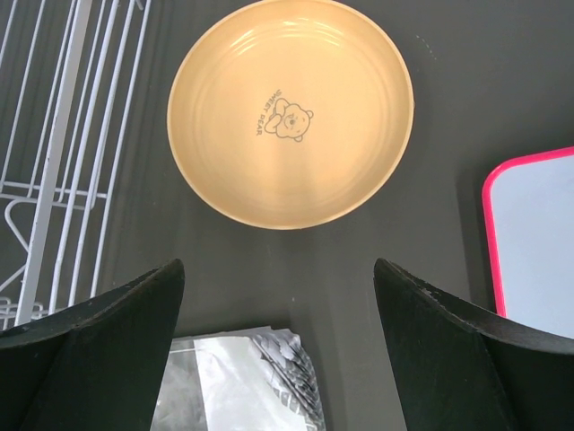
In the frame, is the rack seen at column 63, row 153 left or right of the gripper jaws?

left

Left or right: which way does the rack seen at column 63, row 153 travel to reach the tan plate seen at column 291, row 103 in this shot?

right

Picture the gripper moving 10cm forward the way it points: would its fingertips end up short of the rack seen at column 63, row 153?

Yes

